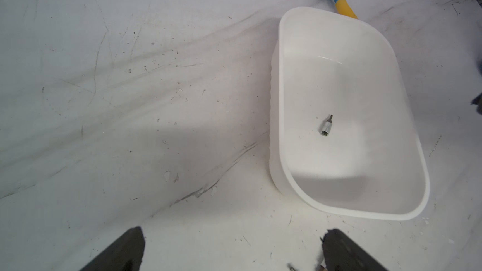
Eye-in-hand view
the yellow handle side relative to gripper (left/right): Right
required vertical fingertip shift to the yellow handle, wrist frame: Up: 5.0 in
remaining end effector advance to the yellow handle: 13.7 in
